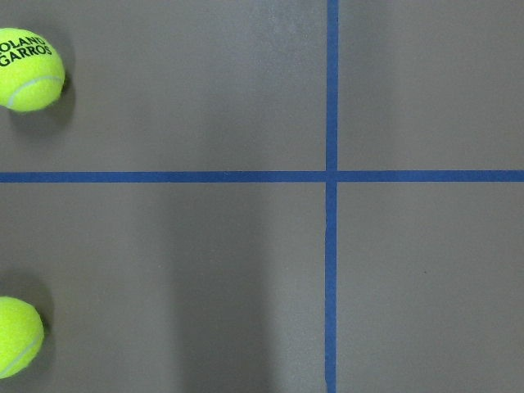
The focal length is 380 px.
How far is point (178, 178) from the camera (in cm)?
35.0
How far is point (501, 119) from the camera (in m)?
0.325
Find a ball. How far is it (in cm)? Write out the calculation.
Pixel: (31, 67)
Edge pixels: (32, 33), (32, 110)
Size in the image = 110 - 33 = 77 px
Actual size ≈ 6.3 cm
Distance = focal length * actual size / size in the image = 380 * 6.3 / 77 = 31.1 cm
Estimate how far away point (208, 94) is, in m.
0.347
